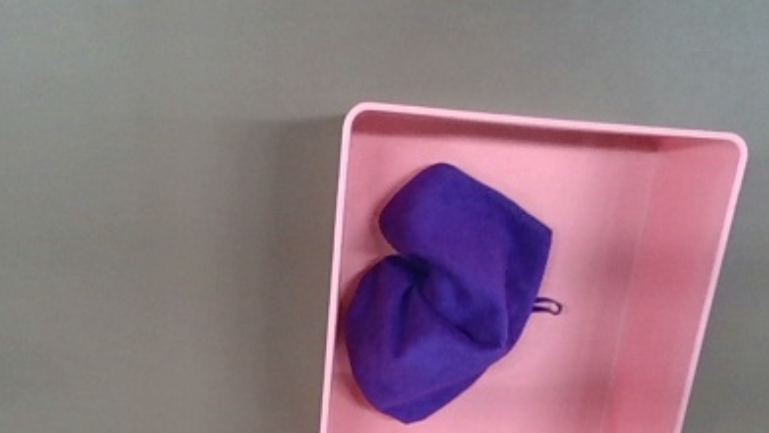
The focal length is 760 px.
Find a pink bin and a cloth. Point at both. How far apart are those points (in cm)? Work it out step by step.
Pink bin: pixel (679, 367), depth ≈ 50.3 cm
Cloth: pixel (443, 313), depth ≈ 53.5 cm
Difference in the image plane ≈ 15.7 cm
Depth difference = 53.5 - 50.3 = 3.2 cm
Distance = √(difference in the image plane² + depth difference²) = √(15.7² + 3.2²) = 16.0 cm
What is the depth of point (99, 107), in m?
0.53
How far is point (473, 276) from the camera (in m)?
0.52
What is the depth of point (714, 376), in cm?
60.4
